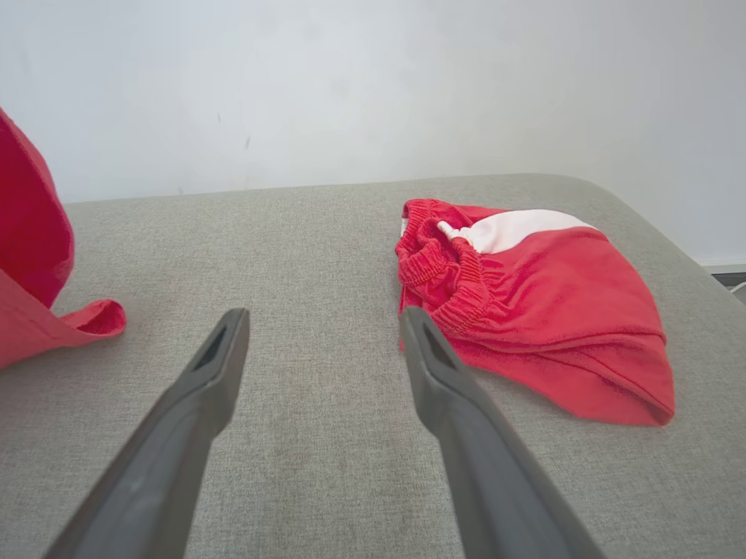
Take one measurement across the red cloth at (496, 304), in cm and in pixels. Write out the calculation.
Physical span ≈ 14.6 cm
Endpoints: (402, 286), (665, 337)
Apparent span = √((665 - 402)² + (337 - 286)²) = 268 px
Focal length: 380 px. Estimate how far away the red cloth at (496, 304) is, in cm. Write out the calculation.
Depth = focal length · physical span / apparent span = 380 · 14.6 / 268 = 20.7 cm
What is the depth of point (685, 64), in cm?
48.1
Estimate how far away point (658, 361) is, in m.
0.194
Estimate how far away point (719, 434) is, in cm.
19.6
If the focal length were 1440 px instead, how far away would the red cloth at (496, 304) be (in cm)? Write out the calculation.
Depth = focal length · physical span / apparent span = 1440 · 14.6 / 268 = 78.4 cm
